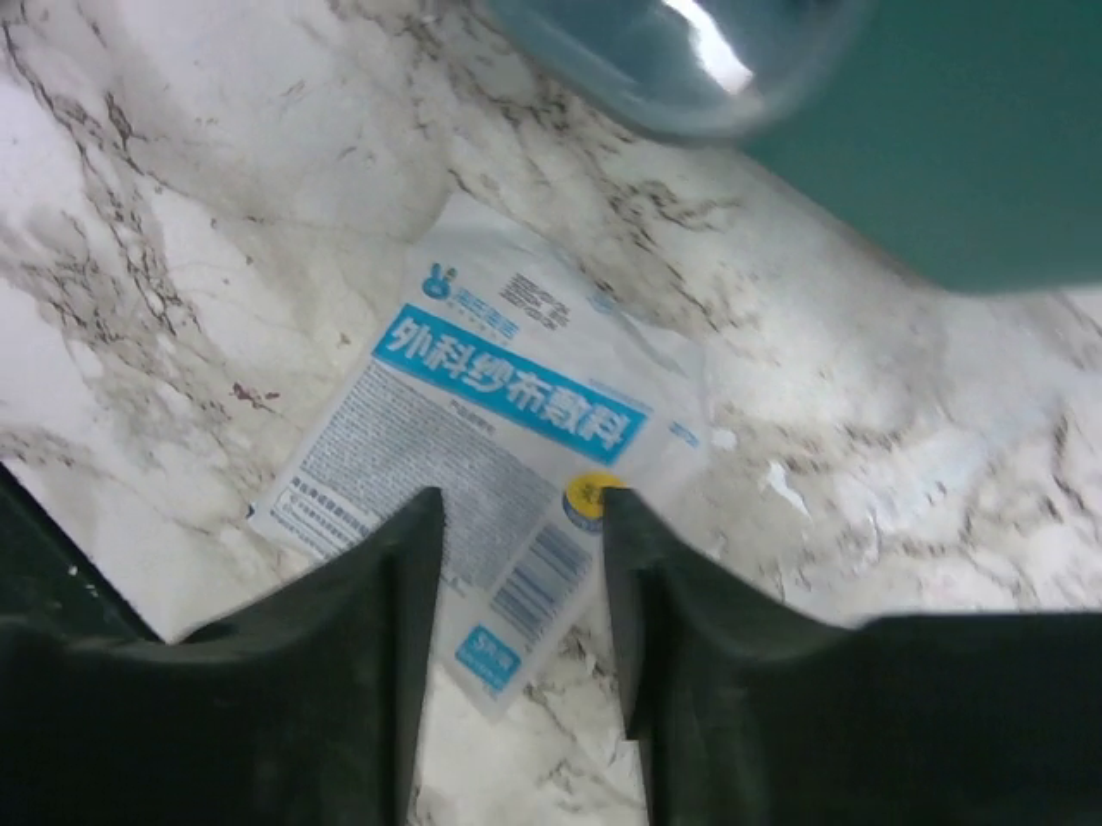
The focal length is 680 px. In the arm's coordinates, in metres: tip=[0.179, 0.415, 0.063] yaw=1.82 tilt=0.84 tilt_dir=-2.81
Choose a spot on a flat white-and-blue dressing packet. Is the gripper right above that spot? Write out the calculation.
Flat white-and-blue dressing packet: at (501, 432)
Going straight down, the gripper lands at: (539, 474)
Gap right in the image ~ -0.010 m
Gap up in the image ~ 0.012 m
Image right, in the arm's axes = (cos(yaw), sin(yaw)) = (cos(1.82), sin(1.82)) = (-0.247, 0.969)
Image up, in the arm's axes = (-sin(yaw), cos(yaw)) = (-0.969, -0.247)
Move = gap right * image right + gap up * image up = -0.010 * (-0.247, 0.969) + 0.012 * (-0.969, -0.247) = (-0.009, -0.013) m
Target = tip + move = (0.179, 0.415) + (-0.009, -0.013) = (0.170, 0.402) m
Distance to move = sqrt((-0.009)**2 + (-0.013)**2) = 0.016 m
Lined up (within 0.02 m)? 0.016 < 0.02, so yes
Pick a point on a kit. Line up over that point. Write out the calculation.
Kit: at (965, 155)
Going straight down, the gripper lands at: (539, 474)
Gap right in the image ~ 0.082 m
Gap up in the image ~ 0.066 m
Image right, in the arm's axes = (cos(yaw), sin(yaw)) = (cos(1.82), sin(1.82)) = (-0.247, 0.969)
Image up, in the arm's axes = (-sin(yaw), cos(yaw)) = (-0.969, -0.247)
Move = gap right * image right + gap up * image up = 0.082 * (-0.247, 0.969) + 0.066 * (-0.969, -0.247) = (-0.084, 0.063) m
Target = tip + move = (0.179, 0.415) + (-0.084, 0.063) = (0.095, 0.478) m
Distance to move = sqrt((-0.084)**2 + 0.063**2) = 0.105 m
Already lined up (within 0.02 m)? 0.105 >= 0.02, so no
